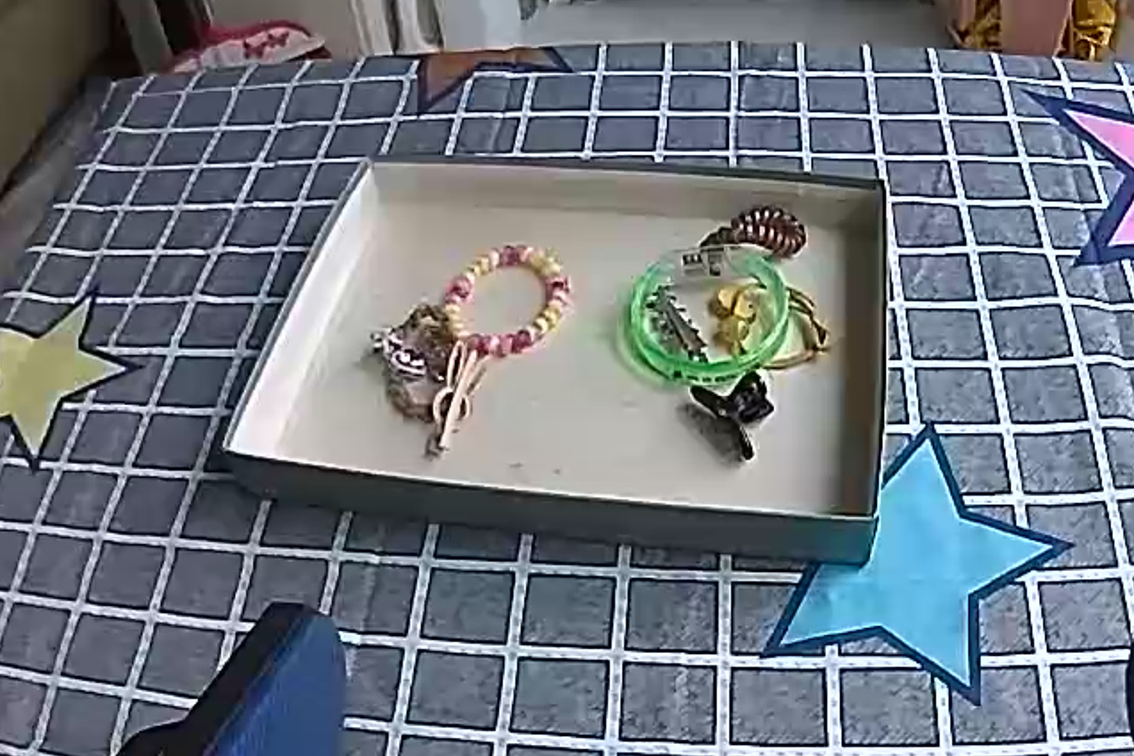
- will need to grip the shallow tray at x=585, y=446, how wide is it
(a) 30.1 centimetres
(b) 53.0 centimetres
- a
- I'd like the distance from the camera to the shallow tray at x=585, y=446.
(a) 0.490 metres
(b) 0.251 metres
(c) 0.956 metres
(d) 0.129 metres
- a
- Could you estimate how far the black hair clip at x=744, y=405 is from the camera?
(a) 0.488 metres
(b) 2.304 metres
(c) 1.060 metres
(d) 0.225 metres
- a
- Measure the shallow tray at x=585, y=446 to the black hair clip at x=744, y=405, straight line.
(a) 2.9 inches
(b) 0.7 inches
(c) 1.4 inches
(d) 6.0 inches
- a
